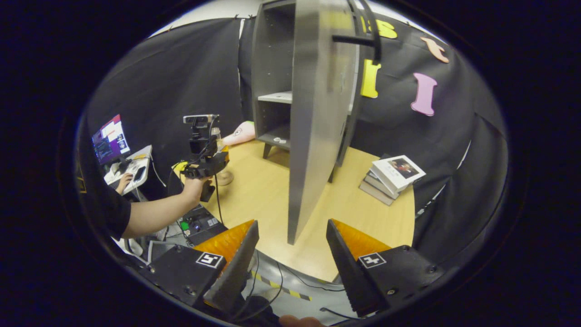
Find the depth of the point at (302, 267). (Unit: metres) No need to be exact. 0.31
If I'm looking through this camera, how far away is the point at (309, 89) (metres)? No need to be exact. 0.07
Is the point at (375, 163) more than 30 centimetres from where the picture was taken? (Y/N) Y
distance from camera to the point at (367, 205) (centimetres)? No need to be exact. 49
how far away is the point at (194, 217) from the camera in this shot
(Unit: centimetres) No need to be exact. 60
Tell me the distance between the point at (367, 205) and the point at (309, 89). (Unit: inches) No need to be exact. 21
